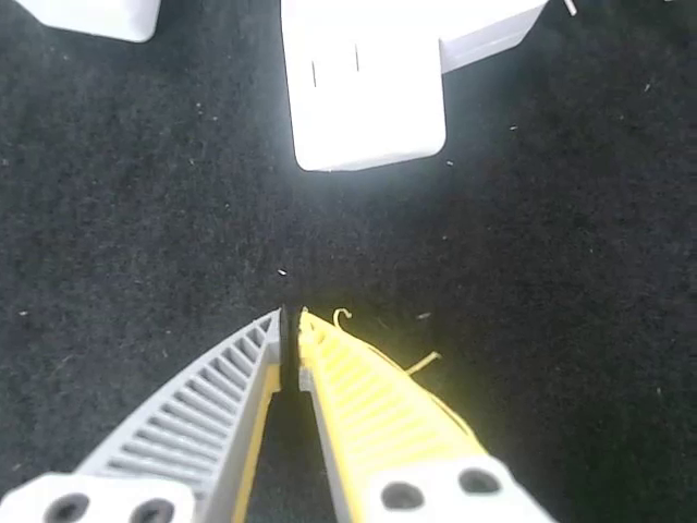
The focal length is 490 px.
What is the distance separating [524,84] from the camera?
0.138 m

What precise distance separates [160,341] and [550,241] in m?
0.109

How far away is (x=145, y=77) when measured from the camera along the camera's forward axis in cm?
13.7

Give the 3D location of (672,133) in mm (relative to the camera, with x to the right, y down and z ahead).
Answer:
(94, -33, 138)

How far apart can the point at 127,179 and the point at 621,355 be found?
142mm

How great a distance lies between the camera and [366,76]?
11.9cm

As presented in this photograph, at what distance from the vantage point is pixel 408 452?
84 mm

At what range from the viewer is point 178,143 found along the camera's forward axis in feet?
0.448

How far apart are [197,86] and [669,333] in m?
0.146

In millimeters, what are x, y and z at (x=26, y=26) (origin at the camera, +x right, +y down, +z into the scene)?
(-86, -63, 137)

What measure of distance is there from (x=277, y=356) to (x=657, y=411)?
4.08 inches

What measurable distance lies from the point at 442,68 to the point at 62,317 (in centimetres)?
12.2

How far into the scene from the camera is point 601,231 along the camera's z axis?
0.447 feet

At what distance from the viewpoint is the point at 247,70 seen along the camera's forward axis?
138mm

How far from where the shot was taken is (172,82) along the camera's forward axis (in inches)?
5.41

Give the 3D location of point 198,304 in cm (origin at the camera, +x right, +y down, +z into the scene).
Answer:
(-3.7, 1.4, 13.4)

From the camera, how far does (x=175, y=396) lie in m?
0.095

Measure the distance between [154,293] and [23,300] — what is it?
35 millimetres
